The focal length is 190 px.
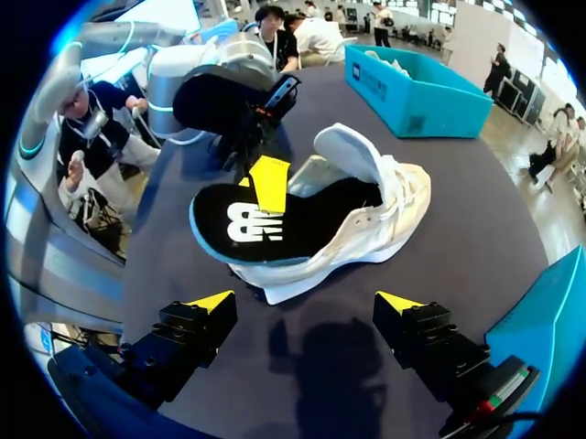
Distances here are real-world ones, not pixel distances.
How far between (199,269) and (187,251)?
0.046 meters

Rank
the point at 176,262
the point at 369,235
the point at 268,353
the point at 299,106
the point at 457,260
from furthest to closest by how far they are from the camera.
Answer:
1. the point at 299,106
2. the point at 176,262
3. the point at 457,260
4. the point at 268,353
5. the point at 369,235

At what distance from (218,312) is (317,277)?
14.4 cm

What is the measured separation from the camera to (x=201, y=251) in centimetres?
27.6

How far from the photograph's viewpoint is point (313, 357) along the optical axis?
19.4 cm

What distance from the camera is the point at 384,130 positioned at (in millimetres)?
365

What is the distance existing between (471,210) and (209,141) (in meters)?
0.609

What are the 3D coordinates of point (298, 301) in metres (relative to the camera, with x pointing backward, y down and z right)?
(-0.230, 0.096, -0.009)

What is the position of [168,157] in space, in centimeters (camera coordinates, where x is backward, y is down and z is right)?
(-42.6, -19.3, -39.3)

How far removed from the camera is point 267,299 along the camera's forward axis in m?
0.218

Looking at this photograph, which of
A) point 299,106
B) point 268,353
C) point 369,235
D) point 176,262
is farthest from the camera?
point 299,106

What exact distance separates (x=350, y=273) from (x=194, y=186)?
342mm

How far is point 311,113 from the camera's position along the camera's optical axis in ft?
1.375

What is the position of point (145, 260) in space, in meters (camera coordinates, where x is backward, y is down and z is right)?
(-0.280, 0.070, -0.320)

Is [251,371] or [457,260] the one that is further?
[457,260]

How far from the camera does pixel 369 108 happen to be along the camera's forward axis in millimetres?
414

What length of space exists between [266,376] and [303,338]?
0.239ft

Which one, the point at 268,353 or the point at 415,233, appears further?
the point at 415,233

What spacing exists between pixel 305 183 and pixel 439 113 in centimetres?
35.7

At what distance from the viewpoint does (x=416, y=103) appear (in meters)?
0.268

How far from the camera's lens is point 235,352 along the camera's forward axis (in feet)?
0.661

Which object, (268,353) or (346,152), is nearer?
(346,152)

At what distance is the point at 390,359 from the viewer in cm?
17.8
